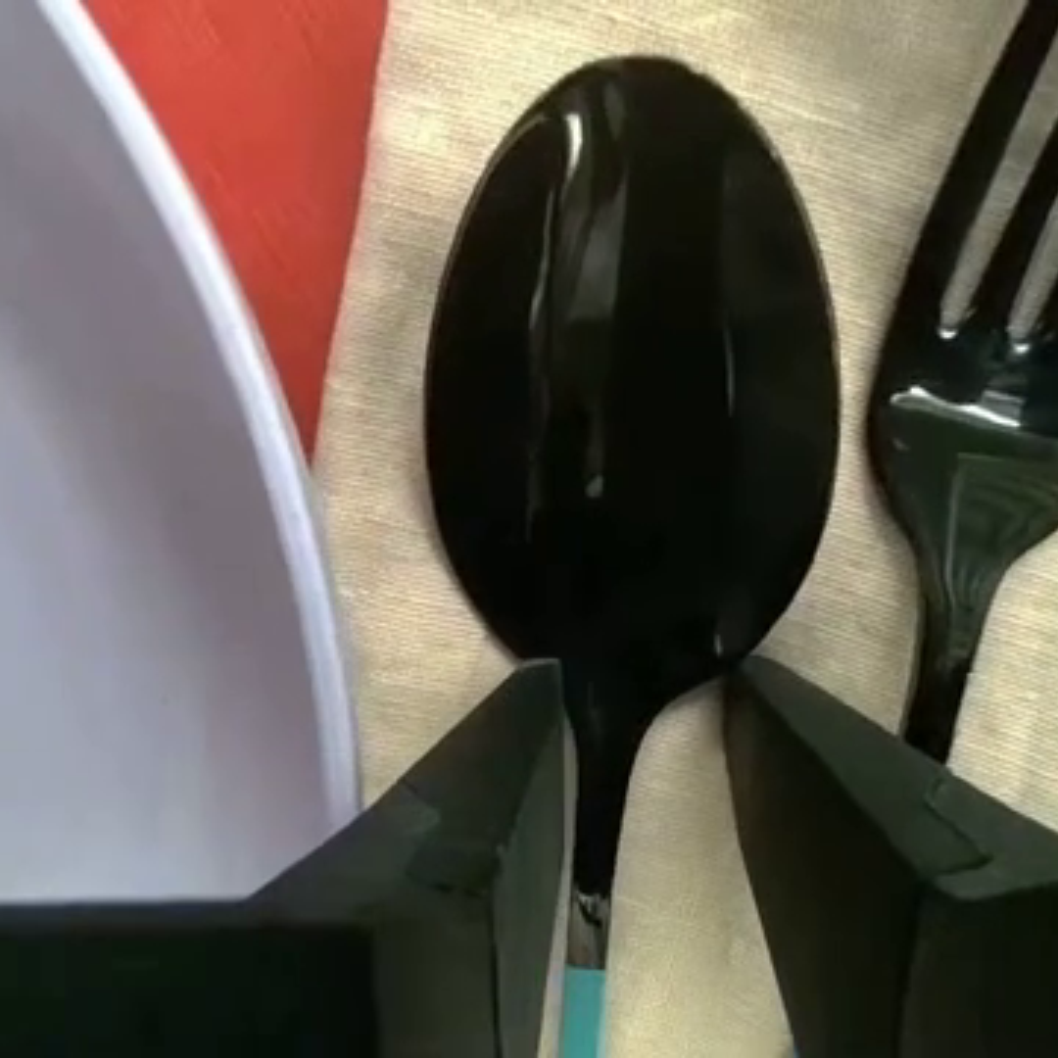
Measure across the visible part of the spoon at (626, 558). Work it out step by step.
True size ≈ 3.8 cm
Opposite edges: (451, 558), (809, 558)
Size in pixels = 809 - 451 = 358 px
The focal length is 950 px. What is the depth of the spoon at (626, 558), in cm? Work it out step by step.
Depth = focal length × true size / size in pixels = 950 × 3.8 / 358 = 10.1 cm
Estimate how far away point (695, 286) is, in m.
0.095
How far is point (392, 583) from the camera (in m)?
0.107
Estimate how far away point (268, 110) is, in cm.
10.4
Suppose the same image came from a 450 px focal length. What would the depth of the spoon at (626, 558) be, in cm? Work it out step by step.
Depth = focal length × true size / size in pixels = 450 × 3.8 / 358 = 4.8 cm
